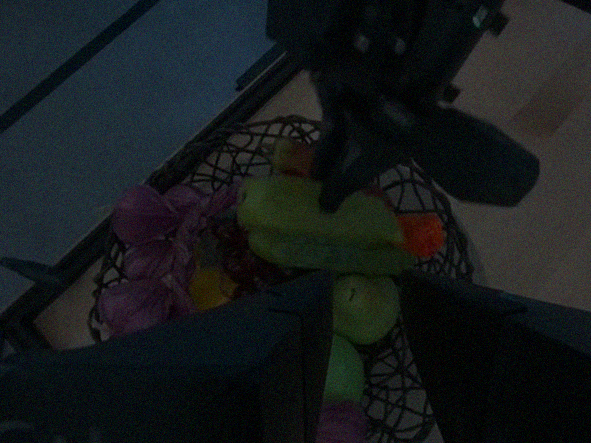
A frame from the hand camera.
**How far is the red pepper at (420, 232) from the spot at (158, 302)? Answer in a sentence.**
The real-world distance between the red pepper at (420, 232) and the spot at (158, 302) is approximately 20.4 cm.

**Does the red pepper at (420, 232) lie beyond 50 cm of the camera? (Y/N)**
N

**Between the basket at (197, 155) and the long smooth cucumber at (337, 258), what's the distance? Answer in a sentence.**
The 3D distance between the basket at (197, 155) and the long smooth cucumber at (337, 258) comes to 17.0 cm.

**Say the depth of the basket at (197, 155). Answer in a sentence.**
In camera coordinates, the basket at (197, 155) has a depth of 38.3 cm.

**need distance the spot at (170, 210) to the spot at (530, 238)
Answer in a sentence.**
The straight-line distance between the spot at (170, 210) and the spot at (530, 238) is 36.5 cm.

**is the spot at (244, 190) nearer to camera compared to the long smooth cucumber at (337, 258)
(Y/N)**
Y

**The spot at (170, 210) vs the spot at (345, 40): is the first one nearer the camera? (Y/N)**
N

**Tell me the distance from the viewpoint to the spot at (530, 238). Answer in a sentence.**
The distance from the camera to the spot at (530, 238) is 41.2 cm.

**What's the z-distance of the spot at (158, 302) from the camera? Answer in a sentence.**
The estimated depth of the spot at (158, 302) from the camera is 29.9 cm.

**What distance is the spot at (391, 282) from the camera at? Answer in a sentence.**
From the lens, the spot at (391, 282) is about 35.1 cm away.

